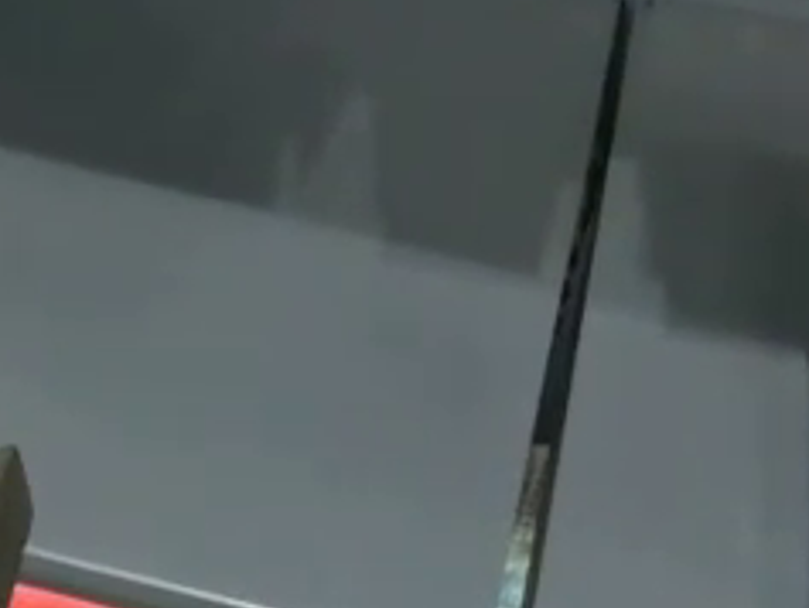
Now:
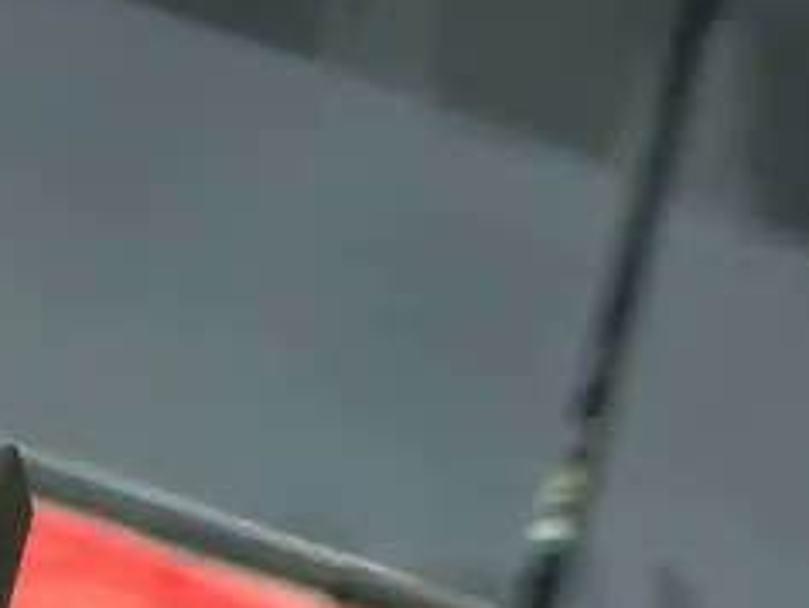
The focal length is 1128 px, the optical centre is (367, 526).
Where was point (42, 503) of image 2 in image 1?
[49, 593]
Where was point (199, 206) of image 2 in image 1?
[186, 341]
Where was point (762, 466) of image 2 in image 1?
[695, 522]
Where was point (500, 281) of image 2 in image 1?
[451, 385]
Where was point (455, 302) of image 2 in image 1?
[414, 404]
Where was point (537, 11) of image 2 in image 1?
[465, 161]
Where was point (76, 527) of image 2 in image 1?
out of view
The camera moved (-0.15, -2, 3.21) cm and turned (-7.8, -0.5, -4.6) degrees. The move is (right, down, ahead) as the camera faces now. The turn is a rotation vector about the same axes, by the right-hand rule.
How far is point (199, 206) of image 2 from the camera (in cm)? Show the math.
In image 1: (186, 341)
Lens distortion: small
With the camera's turn undone = (186, 341) rotated by (7.8, 0.5, 4.6) degrees = (212, 165)
Parallax in y = 165 − 206 = -41 px
Pixels from centre = 165 − 526 = -361 px
Depth = (focal length × move down − pixels from centre × move ahead) / parallax = (1128 × (-2) − (-361) × 3.21) / (-41) = (-2256 − (-1158.81)) / (-41) = -1097.19 / (-41) = 26.8 cm
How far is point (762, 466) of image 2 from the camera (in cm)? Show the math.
In image 1: (695, 522)
Lens distortion: small
With the camera's turn undone = (695, 522) rotated by (7.8, 0.5, 4.6) degrees = (714, 395)
Parallax in y = 395 − 466 = -71 px
Pixels from centre = 395 − 526 = -131 px
Depth = (focal length × move down − pixels from centre × move ahead) / parallax = (1128 × (-2) − (-131) × 3.21) / (-71) = (-2256 − (-420.51)) / (-71) = -1835.49 / (-71) = 25.9 cm
